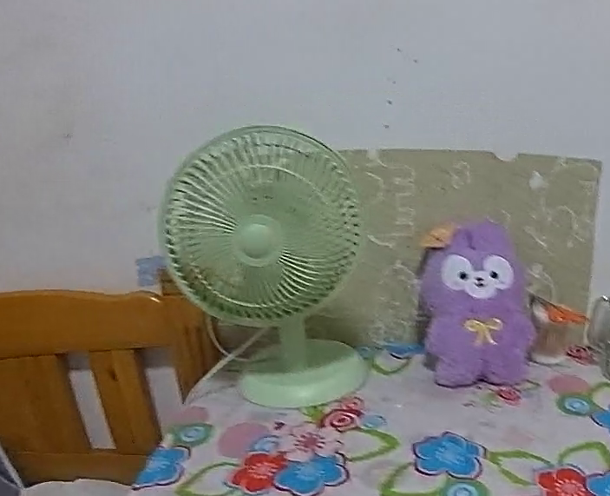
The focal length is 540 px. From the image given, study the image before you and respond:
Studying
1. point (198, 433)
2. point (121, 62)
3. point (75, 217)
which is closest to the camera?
point (198, 433)

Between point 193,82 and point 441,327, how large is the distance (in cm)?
50.0

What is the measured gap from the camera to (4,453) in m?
0.893

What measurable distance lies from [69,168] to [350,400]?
58.2 cm

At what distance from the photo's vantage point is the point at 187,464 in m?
0.531

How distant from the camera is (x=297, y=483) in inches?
18.85

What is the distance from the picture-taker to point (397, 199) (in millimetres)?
750

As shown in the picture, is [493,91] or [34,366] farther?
[34,366]

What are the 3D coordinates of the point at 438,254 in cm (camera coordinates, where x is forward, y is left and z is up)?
(69.9, -17.6, -0.6)

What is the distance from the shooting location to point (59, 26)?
0.771m

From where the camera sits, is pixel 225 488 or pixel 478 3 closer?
pixel 225 488

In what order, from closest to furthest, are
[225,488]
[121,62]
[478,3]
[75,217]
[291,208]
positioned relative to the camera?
[225,488], [291,208], [478,3], [121,62], [75,217]

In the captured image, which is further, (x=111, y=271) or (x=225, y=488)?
(x=111, y=271)

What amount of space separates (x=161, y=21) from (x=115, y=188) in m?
0.262

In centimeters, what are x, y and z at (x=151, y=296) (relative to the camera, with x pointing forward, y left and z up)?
(80.0, 23.7, -6.3)

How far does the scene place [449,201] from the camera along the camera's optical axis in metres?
0.737

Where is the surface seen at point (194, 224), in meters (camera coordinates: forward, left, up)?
(0.558, 0.116, 0.028)

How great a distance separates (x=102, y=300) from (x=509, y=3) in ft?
2.407

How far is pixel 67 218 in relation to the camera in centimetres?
83.3

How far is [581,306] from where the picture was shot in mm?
729

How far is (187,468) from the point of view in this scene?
20.59 inches

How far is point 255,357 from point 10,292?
1.661ft

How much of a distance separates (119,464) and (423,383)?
1.934 ft
